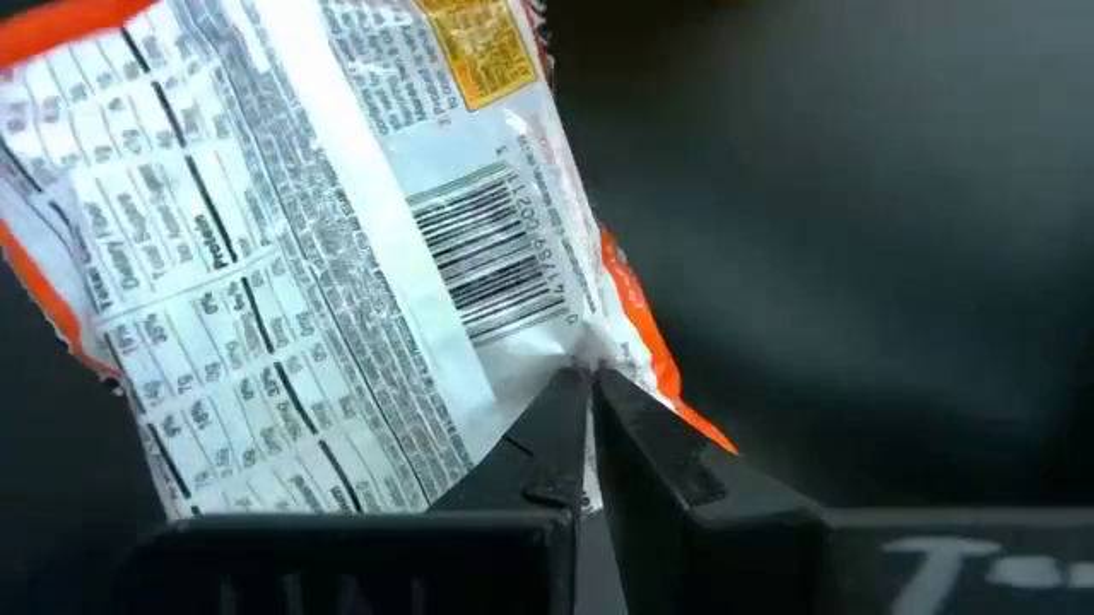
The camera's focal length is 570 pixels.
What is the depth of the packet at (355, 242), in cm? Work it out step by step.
True size: about 9.8 cm
Edge pixels: (43, 307), (584, 195)
Size in pixels = sqrt((584 - 43)^2 + (307 - 195)^2) = 552 px
Distance = focal length * true size / size in pixels = 570 * 9.8 / 552 = 10.1 cm
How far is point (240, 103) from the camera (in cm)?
10.0
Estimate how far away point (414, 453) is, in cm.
10.9
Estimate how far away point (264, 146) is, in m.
0.10
